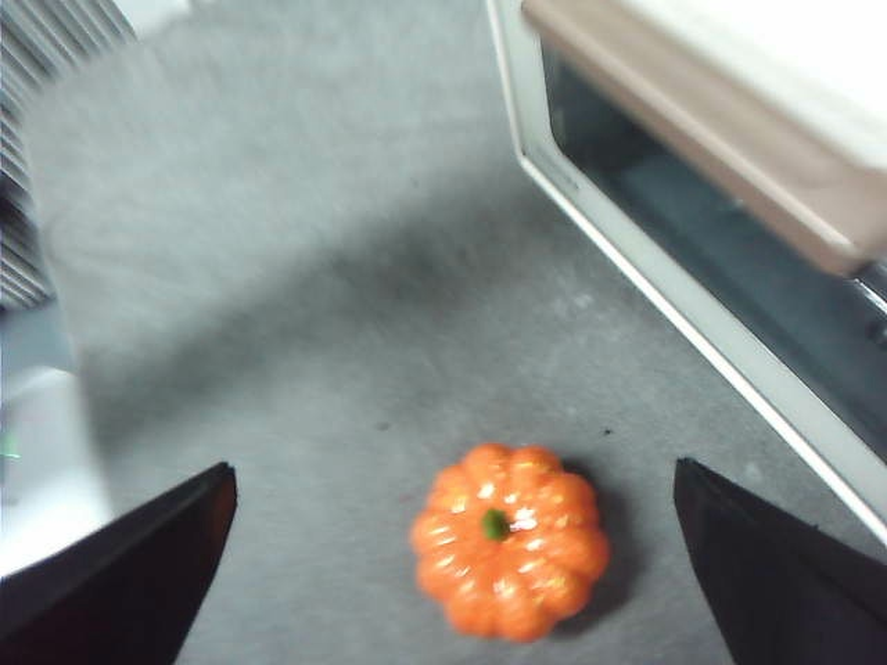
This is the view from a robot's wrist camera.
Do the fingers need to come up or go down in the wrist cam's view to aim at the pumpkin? Down
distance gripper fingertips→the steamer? 22.1 cm
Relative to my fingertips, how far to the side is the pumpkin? Right by 2.2 cm
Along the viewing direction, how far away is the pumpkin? 25.4 cm
